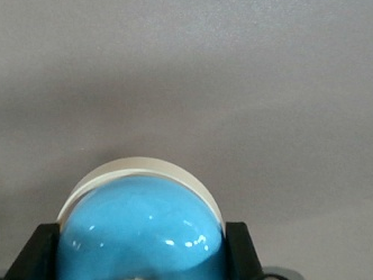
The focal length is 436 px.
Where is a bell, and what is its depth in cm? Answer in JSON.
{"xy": [139, 266], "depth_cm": 12.9}
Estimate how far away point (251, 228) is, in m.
0.243
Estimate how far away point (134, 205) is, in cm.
13.7
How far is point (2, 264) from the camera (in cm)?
24.5
